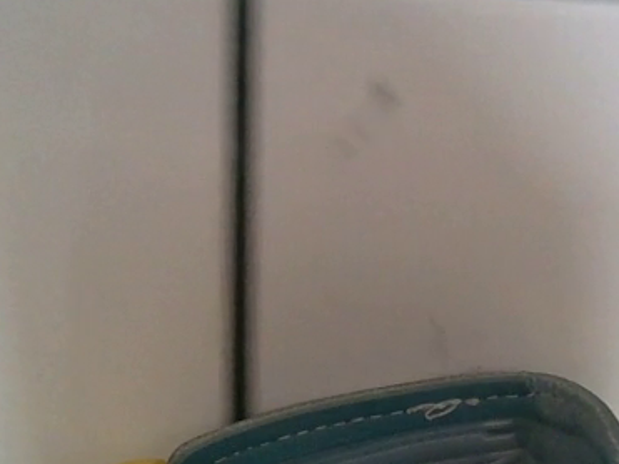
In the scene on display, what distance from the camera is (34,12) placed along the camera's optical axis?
97 millimetres

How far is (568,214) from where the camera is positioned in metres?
0.10

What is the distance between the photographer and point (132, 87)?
9.8 centimetres

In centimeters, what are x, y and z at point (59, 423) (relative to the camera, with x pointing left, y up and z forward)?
(3.9, -3.0, 10.7)

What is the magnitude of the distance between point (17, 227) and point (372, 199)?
0.172 feet

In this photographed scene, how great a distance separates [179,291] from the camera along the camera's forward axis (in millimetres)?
102

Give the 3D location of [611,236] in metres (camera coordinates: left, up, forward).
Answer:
(-0.046, -0.001, 0.097)

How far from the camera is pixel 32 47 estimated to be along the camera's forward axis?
9.8 centimetres

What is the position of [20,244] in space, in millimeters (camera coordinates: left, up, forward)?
(42, -2, 103)

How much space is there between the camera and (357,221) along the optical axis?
0.325ft

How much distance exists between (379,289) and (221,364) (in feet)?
0.09

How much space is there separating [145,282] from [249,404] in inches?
0.97

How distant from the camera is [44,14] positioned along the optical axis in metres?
0.10

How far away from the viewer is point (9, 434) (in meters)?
0.11

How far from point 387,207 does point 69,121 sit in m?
0.05

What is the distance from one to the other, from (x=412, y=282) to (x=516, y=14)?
42mm

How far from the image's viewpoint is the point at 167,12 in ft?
0.32

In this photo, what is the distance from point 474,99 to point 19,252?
0.07 meters
